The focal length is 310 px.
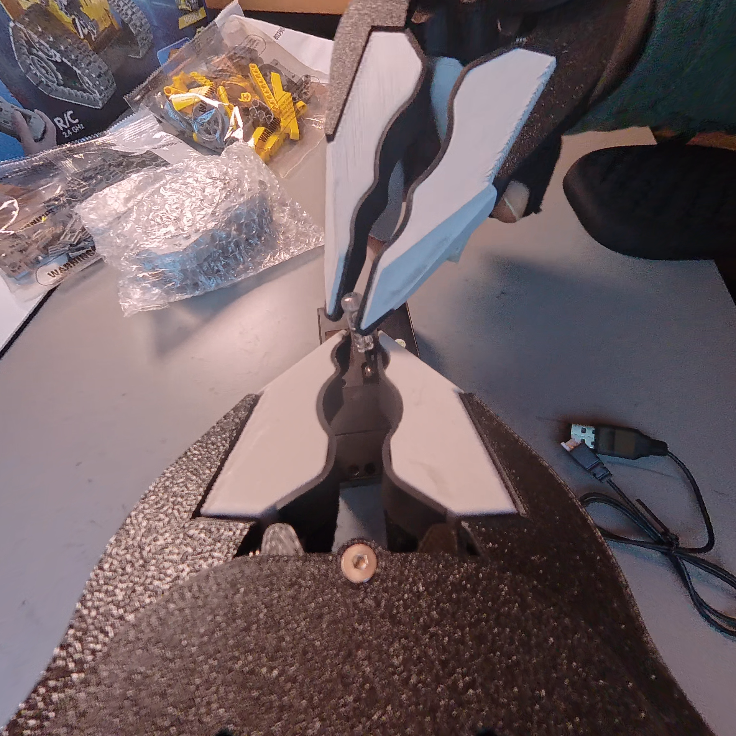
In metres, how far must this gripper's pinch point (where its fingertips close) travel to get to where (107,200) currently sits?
0.214

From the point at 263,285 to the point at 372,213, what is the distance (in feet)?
0.456

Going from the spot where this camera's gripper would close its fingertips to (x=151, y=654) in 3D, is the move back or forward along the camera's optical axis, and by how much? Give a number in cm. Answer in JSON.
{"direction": "back", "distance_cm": 11.1}

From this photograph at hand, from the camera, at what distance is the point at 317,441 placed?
0.080 meters

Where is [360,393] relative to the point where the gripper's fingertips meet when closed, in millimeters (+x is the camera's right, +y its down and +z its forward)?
(-4, 29, 23)

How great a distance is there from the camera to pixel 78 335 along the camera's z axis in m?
0.214

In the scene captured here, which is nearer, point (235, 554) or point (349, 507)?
point (235, 554)

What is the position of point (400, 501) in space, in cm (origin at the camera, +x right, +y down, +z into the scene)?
(0.8, 3.2, 7.3)

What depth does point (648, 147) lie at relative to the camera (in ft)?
0.903

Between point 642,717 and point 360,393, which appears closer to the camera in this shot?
point 642,717

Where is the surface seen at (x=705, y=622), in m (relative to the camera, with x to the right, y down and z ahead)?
(0.148, 0.112, 0.135)

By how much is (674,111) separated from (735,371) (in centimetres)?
16.7

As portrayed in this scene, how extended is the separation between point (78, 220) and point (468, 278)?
1.023ft

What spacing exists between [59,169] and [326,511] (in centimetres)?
39.6

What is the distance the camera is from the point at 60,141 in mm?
324

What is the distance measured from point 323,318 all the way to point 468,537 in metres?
0.178

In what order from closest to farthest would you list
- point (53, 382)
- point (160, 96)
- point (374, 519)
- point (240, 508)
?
point (240, 508), point (374, 519), point (53, 382), point (160, 96)

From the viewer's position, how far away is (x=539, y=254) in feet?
0.798

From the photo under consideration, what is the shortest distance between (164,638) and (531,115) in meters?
0.149

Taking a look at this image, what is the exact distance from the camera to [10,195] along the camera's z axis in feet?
0.842

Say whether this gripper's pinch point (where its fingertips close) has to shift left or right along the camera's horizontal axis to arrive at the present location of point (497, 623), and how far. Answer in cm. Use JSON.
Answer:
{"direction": "right", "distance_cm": 1.9}

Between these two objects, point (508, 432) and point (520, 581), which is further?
point (508, 432)

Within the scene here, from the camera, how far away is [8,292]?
9.00 inches

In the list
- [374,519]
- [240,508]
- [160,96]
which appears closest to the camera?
[240,508]

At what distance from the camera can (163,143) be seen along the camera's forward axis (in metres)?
0.301

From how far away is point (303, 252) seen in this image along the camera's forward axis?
0.242 metres

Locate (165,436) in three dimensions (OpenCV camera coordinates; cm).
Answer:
(-11.8, 4.0, 18.0)
